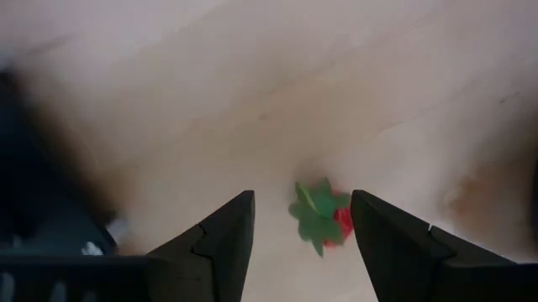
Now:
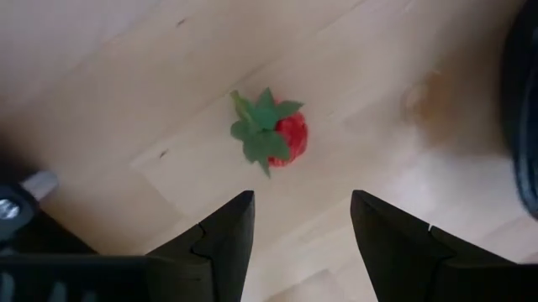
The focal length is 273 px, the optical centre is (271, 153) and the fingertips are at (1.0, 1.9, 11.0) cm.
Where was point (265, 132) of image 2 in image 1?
[324, 219]
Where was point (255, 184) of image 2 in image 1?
[307, 260]
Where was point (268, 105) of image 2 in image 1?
[327, 193]
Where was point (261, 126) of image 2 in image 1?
[322, 214]
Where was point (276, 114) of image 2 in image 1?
[335, 204]
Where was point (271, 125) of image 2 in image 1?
[331, 214]
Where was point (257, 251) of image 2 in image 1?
out of view
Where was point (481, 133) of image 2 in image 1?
[512, 234]
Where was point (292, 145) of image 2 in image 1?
[345, 231]
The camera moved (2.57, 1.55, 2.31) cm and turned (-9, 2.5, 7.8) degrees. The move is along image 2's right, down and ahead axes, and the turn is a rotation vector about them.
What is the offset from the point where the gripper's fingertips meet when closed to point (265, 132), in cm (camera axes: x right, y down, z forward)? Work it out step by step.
Same point in image 1: (324, 219)
Lens distortion: small
Corrected for the turn = (324, 219) rotated by (9, -2.5, -7.8) degrees = (316, 168)
Parallax in x = 316 − 265 = 51 px
Pixels from centre = 316 − 271 = 45 px
Depth = (focal length × move right − pixels from centre × move ahead) ÷ parallax = (273 × 2.57 − 45 × 2.31) ÷ 51 = (701.61 − 103.95) ÷ 51 = 597.66 ÷ 51 = 11.7 cm
Right of the camera = (x − centre x) × depth ÷ focal length = (265 − 271) × 11.7 ÷ 273 = -0.3 cm
Down from the camera = (y − centre y) × depth ÷ focal length = (132 − 153) × 11.7 ÷ 273 = -0.9 cm
From the fingertips = (right, down, depth) − fingertips = (-0.3, -0.9, 11.7) − (1.0, 1.9, 11.0) = (-1.3, -2.8, 0.7) cm
If I closed now, would that point be between the fingertips? no
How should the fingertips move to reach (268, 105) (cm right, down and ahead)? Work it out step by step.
Same point in image 1: (327, 193)
Lens distortion: small
Corrected for the turn = (327, 193) rotated by (9, -2.5, -7.8) degrees = (316, 143)
Parallax in x = 316 − 268 = 48 px
Pixels from centre = 316 − 271 = 45 px
Depth = (focal length × move right − pixels from centre × move ahead) ÷ parallax = (273 × 2.57 − 45 × 2.31) ÷ 48 = (701.61 − 103.95) ÷ 48 = 597.66 ÷ 48 = 12.5 cm
Right of the camera = (x − centre x) × depth ÷ focal length = (268 − 271) × 12.5 ÷ 273 = -0.1 cm
Down from the camera = (y − centre y) × depth ÷ focal length = (105 − 153) × 12.5 ÷ 273 = -2.2 cm
From the fingertips = (right, down, depth) − fingertips = (-0.1, -2.2, 12.5) − (1.0, 1.9, 11.0) = (-1.1, -4.1, 1.5) cm
If I closed now, would that point be between the fingertips? no
